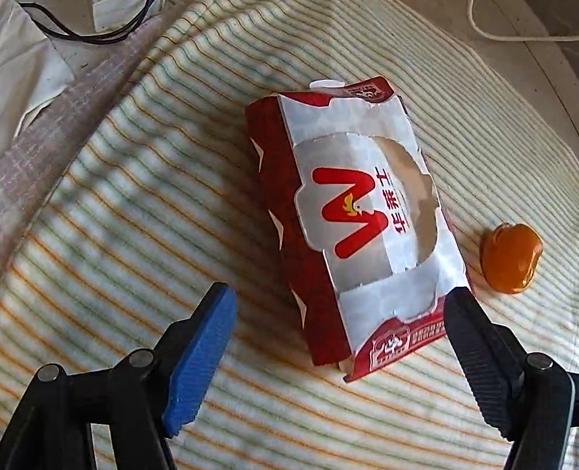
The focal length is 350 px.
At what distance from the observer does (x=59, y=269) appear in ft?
0.45

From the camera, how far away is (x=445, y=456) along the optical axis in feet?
0.56

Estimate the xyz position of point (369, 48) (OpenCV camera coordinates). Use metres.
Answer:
(0.058, -0.142, 0.233)

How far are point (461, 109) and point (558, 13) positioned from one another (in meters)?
0.34

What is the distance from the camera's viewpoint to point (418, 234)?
16.7cm

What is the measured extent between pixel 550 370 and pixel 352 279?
0.10 metres

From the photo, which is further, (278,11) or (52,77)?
(278,11)

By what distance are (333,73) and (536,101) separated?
1.068 feet

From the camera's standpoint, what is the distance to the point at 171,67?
0.595 feet

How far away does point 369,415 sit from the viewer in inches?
6.79

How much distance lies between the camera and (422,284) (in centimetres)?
16.0

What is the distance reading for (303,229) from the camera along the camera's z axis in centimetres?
15.8

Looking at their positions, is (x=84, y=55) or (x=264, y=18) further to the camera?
(x=264, y=18)

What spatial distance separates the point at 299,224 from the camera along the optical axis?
15.8 cm

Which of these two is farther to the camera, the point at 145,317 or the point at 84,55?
the point at 84,55

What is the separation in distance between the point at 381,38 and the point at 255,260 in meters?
0.20

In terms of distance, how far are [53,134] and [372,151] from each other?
0.18 metres

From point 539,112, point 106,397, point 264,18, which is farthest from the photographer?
point 539,112

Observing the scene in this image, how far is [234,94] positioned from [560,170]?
34.5cm

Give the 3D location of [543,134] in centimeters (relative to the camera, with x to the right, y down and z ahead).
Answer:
(27.5, -10.6, 29.3)

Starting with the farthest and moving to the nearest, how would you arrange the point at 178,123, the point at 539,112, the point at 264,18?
the point at 539,112
the point at 264,18
the point at 178,123

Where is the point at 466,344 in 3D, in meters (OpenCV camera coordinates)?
(0.048, 0.032, 0.085)

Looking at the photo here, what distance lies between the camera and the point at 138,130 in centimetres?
16.8
